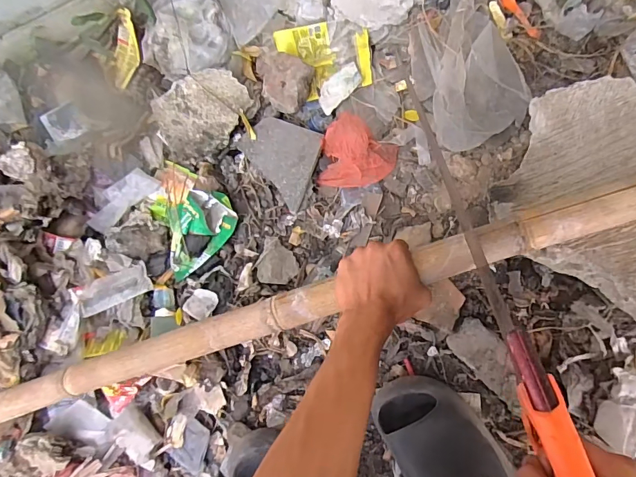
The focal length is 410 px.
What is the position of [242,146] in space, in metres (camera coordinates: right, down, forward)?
(-0.123, -0.155, 0.700)

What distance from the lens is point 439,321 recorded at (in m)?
0.550

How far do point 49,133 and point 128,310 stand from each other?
349 millimetres

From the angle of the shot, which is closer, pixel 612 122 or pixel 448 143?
pixel 612 122

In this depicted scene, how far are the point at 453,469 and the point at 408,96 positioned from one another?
1.721 ft

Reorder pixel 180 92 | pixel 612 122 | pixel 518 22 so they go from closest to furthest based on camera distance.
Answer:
pixel 612 122 < pixel 518 22 < pixel 180 92

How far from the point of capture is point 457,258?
1.515ft

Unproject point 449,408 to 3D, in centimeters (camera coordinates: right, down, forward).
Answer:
(17.0, 21.8, 50.7)

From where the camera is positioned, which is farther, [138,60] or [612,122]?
[138,60]

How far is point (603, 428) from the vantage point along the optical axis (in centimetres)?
47.1

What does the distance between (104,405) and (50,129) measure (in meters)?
0.482

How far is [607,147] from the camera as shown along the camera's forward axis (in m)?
0.467

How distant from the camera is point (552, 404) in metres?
0.317

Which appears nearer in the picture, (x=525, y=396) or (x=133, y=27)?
(x=525, y=396)

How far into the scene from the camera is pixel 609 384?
0.475 m

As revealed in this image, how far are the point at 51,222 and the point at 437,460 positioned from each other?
69.2cm

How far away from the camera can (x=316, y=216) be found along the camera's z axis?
652mm

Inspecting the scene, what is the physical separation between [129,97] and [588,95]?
28.09 inches

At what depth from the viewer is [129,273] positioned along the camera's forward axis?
2.290ft

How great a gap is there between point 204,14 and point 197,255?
0.398m

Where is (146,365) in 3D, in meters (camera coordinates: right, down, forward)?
(-0.226, 0.170, 0.570)

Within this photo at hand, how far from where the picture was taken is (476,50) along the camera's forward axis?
21.99 inches

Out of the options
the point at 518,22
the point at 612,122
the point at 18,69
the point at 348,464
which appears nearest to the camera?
the point at 348,464
